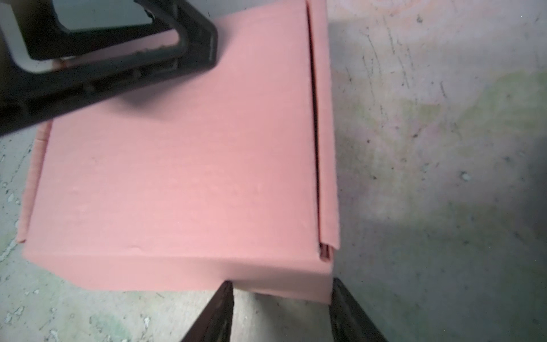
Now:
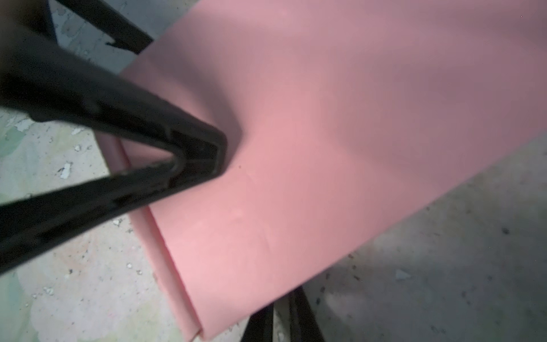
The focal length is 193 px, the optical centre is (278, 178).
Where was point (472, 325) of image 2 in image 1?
out of view
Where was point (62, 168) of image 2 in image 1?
out of view
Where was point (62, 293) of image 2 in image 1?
out of view
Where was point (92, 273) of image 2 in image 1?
out of view
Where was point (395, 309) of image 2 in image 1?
out of view
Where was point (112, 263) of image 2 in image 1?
out of view
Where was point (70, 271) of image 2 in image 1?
out of view
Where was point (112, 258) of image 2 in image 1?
out of view
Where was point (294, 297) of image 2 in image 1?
on the gripper
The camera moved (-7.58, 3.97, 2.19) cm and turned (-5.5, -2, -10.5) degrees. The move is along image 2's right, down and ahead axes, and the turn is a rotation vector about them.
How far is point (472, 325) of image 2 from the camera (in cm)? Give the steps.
Same point in image 1: out of view, so can't triangulate
Depth ≈ 8.0 cm
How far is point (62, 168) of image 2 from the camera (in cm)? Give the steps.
Same point in image 1: out of view, so can't triangulate
Depth ≈ 14.6 cm
